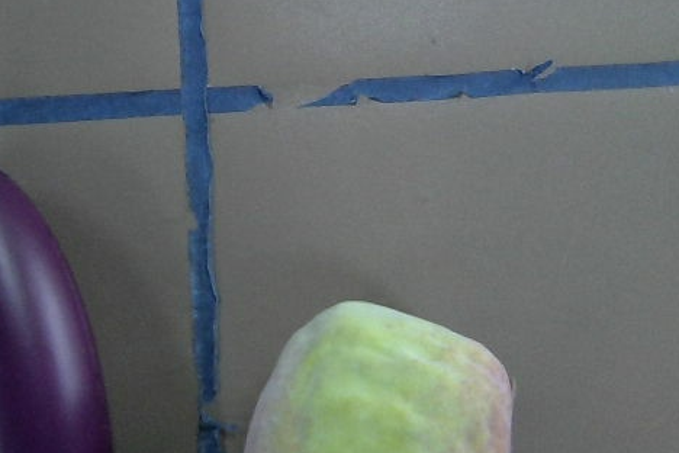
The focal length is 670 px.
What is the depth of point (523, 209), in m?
0.25
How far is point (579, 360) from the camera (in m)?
0.24
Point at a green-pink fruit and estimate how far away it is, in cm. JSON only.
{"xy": [385, 408], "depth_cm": 15.8}
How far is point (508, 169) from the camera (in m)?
0.25
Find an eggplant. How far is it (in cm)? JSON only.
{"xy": [23, 376], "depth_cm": 19.2}
